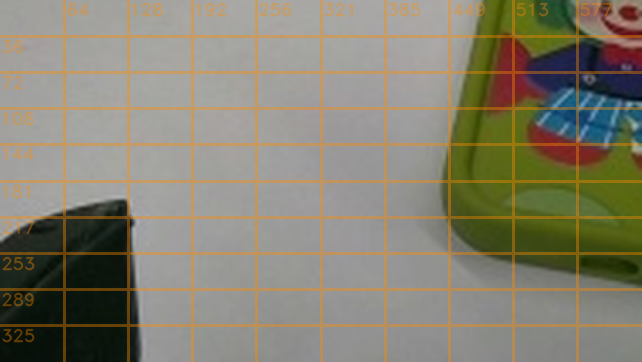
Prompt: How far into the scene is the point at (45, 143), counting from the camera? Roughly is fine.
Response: 190 mm.

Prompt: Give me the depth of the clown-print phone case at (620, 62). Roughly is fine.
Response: 174 mm.

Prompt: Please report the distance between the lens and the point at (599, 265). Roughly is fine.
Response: 150 mm.

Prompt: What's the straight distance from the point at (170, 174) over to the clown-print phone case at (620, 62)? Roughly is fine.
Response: 113 mm.

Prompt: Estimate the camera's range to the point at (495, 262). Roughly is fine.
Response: 157 mm.

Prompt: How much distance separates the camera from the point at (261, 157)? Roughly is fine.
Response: 180 mm.

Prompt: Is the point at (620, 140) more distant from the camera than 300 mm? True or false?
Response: False.

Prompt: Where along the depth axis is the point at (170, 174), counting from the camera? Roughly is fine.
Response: 181 mm.

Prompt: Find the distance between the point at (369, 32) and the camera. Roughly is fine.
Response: 202 mm.

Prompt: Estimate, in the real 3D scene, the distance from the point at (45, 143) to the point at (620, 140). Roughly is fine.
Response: 139 mm.

